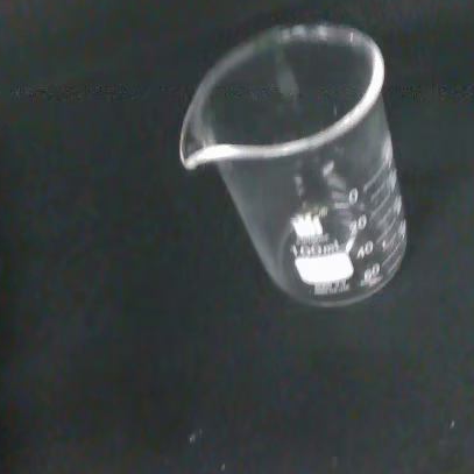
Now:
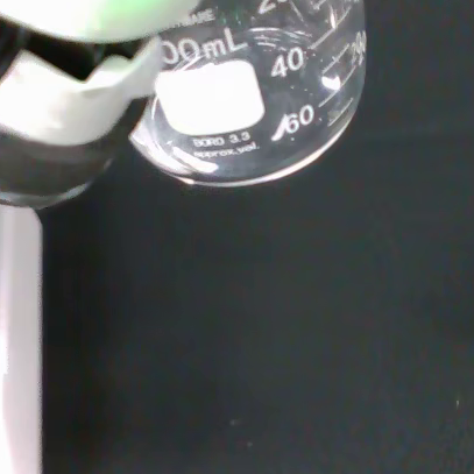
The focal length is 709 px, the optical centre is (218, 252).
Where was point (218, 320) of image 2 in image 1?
[150, 291]
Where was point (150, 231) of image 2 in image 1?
[41, 189]
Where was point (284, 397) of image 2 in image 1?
[262, 383]
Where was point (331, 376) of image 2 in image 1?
[324, 335]
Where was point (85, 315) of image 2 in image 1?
out of view
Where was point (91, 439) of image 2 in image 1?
out of view
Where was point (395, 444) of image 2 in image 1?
[441, 418]
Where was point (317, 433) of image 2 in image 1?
[321, 428]
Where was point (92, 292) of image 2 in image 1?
out of view
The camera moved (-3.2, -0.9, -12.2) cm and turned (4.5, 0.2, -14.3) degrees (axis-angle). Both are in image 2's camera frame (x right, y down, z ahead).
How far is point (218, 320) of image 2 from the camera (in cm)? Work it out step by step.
Match in image 1: (150, 291)
Lens distortion: small
With the camera's turn undone = (150, 291) rotated by (-4.5, -0.2, 14.3) degrees = (133, 328)
Disparity in x = 133 - 218 = -85 px
Pixels from centre = 133 - 218 = -85 px
Depth = (focal length * move right - pixels from centre * move ahead) / disparity = (709 * (-3.2) - (-85) * (-12.2)) / (-85) = (-2268.8 - 1037) / (-85) = -3305.8 / (-85) = 38.9 cm
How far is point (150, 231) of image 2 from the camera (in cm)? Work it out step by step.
Match in image 1: (41, 189)
Lens distortion: small
With the camera's turn undone = (41, 189) rotated by (-4.5, -0.2, 14.3) degrees = (54, 202)
Disparity in x = 54 - 150 = -96 px
Pixels from centre = 54 - 218 = -164 px
Depth = (focal length * move right - pixels from centre * move ahead) / disparity = (709 * (-3.2) - (-164) * (-12.2)) / (-96) = (-2268.8 - 2000.8) / (-96) = -4269.6 / (-96) = 44.5 cm
